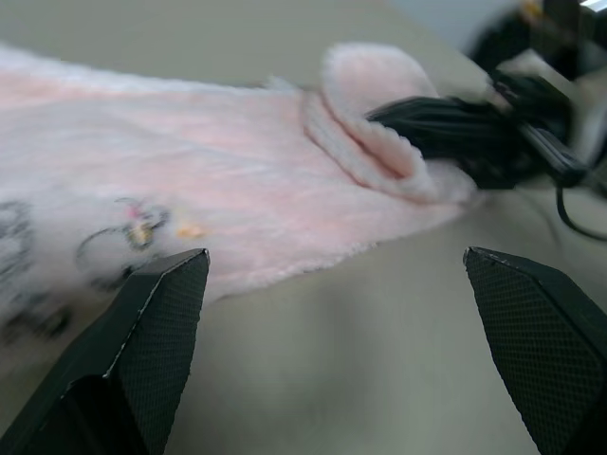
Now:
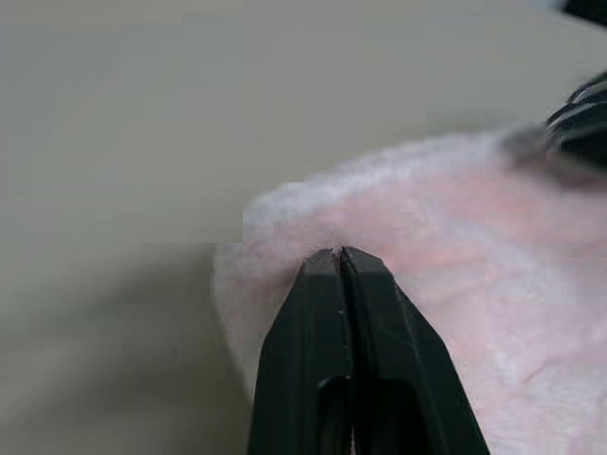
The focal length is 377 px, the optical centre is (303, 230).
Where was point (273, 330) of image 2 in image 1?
on the gripper
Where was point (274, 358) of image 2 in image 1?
on the gripper
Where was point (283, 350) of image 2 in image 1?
on the gripper
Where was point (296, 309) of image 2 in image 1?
on the gripper
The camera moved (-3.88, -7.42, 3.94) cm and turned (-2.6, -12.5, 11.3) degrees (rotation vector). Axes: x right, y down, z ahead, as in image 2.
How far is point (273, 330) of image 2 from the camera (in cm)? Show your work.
In image 1: it moves with the camera, so can't triangulate
Depth by eye ≈ 6.6 cm
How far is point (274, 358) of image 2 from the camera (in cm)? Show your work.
In image 1: it moves with the camera, so can't triangulate
Depth by eye ≈ 6.1 cm
